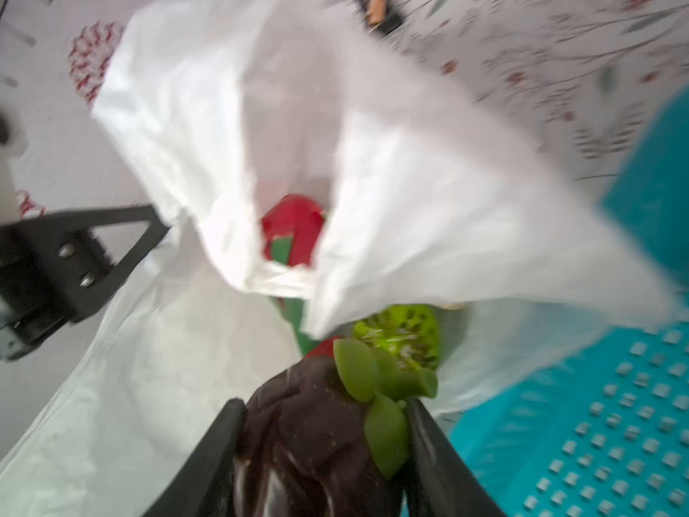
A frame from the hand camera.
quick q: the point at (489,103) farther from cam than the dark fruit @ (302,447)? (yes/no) yes
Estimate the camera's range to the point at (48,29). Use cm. approximately 44.7 cm
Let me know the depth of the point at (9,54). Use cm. approximately 42.3 cm
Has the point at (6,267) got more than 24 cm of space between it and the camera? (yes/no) no
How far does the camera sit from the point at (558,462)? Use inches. approximately 8.4 in
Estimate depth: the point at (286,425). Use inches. approximately 3.1 in
